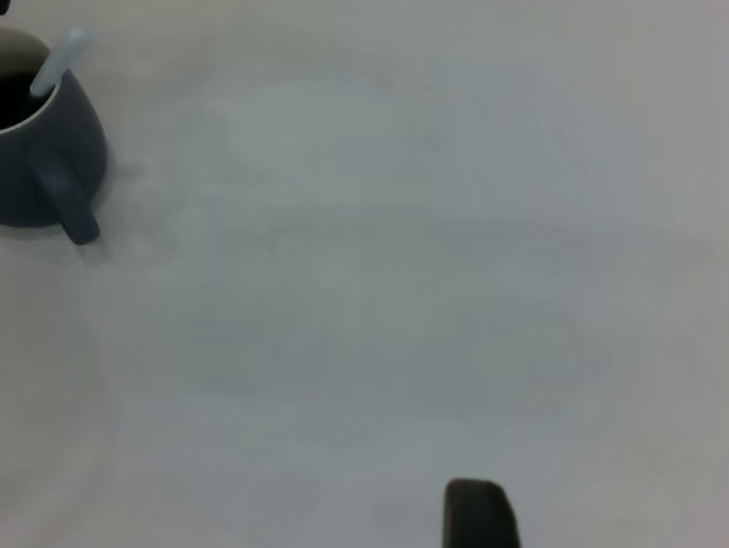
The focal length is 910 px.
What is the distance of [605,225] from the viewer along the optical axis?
564mm

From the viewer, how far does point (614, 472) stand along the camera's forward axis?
0.486 m

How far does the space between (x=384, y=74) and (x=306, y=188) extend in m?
0.107

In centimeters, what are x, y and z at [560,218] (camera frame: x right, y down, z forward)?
(11.9, -3.4, 56.6)

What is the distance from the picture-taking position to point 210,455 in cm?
48.1

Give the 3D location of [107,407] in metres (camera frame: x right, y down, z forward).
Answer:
(-0.141, 0.073, 0.493)

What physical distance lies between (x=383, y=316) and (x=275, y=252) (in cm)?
7.7

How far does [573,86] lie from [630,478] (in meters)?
0.268

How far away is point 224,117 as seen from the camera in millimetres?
597

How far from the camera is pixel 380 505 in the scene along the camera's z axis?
1.546ft

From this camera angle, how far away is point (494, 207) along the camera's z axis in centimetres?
56.8

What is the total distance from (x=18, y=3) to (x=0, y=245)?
20.1 centimetres

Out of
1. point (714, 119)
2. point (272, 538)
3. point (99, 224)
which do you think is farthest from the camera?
point (714, 119)

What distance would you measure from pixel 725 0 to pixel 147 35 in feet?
1.327

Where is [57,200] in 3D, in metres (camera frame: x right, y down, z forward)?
(-0.179, -0.043, 0.527)

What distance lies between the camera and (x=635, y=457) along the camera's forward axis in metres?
0.490

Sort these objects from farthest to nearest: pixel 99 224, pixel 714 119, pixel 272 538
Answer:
pixel 714 119 → pixel 99 224 → pixel 272 538

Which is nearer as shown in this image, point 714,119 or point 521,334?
point 521,334

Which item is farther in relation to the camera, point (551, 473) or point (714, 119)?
point (714, 119)

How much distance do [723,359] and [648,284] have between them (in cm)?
5.8

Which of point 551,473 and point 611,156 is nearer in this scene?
point 551,473

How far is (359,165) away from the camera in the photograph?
22.87 inches

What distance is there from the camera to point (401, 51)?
0.631 m
